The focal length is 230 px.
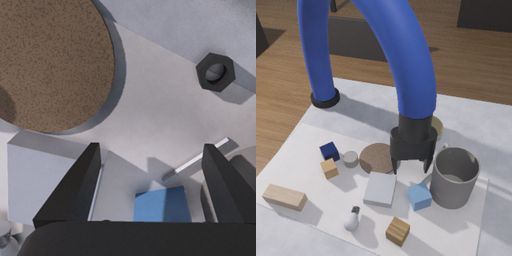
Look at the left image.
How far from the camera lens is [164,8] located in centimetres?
12.7

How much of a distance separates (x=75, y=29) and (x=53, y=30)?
0.043ft

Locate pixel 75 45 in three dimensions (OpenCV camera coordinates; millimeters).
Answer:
(-29, -47, 135)

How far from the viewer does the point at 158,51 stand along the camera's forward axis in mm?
136

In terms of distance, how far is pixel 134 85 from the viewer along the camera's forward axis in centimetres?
14.7

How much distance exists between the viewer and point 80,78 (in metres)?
0.14

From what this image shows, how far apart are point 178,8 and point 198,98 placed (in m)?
0.05

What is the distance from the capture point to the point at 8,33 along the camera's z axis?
0.447 feet

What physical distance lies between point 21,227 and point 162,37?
0.677ft

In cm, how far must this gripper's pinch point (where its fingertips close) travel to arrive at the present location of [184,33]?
7.4

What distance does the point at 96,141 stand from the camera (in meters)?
0.17

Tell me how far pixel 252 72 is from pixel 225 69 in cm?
2.0

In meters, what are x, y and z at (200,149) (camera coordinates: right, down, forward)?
(0.052, 0.015, 0.165)

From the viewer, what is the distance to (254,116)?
0.15 meters

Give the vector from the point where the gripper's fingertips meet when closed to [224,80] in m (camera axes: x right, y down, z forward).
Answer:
(0.041, -0.044, -0.016)

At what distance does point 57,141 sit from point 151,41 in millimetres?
92

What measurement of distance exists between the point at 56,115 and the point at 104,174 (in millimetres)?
59

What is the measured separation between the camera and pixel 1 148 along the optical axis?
18.1 cm

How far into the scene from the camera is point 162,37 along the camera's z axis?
0.13m

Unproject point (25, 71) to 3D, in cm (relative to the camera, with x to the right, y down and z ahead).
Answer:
(-6.2, -3.4, 14.6)

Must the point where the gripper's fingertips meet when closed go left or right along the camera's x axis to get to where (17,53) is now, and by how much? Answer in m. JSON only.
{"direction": "left", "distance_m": 0.079}
